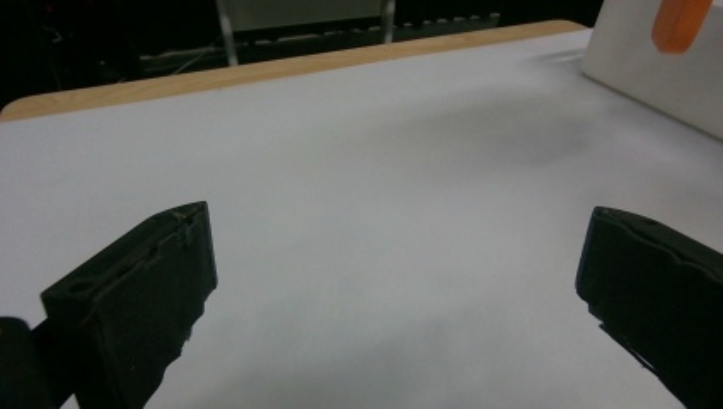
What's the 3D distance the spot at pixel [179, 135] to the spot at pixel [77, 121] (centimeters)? 9.4 centimeters.
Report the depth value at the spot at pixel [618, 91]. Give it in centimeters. 38.9 centimeters.
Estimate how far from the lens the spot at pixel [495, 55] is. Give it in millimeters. 456 millimeters.
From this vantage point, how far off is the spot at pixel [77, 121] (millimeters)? 311 millimeters.
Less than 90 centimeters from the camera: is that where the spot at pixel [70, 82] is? No.
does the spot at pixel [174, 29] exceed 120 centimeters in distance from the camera Yes.
